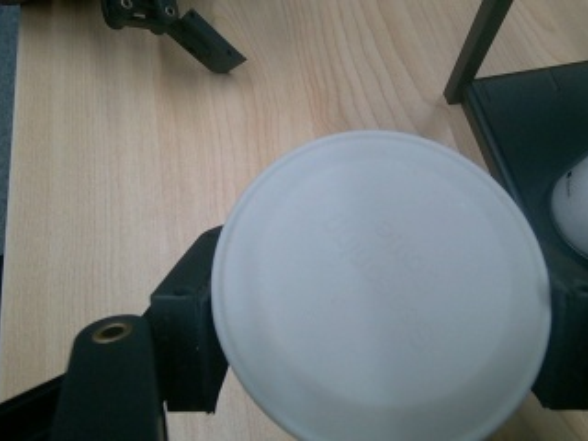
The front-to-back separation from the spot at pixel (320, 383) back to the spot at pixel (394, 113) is 172 mm.
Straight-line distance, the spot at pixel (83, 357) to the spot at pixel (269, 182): 42 mm.
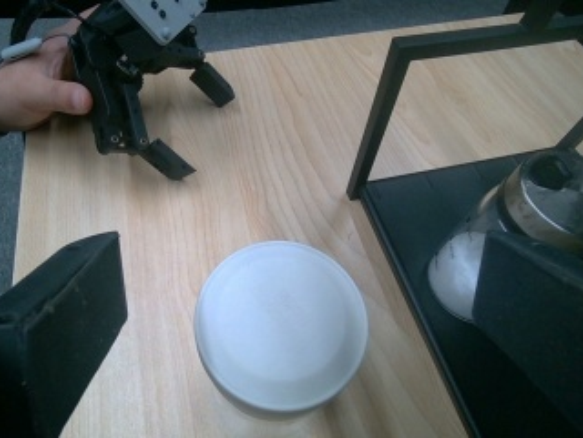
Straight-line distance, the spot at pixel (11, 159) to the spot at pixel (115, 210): 992 mm.
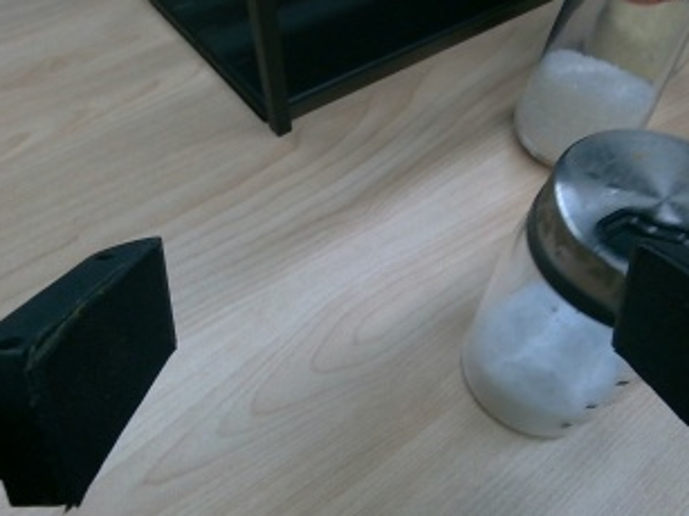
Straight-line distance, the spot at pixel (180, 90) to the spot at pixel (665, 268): 277 mm.
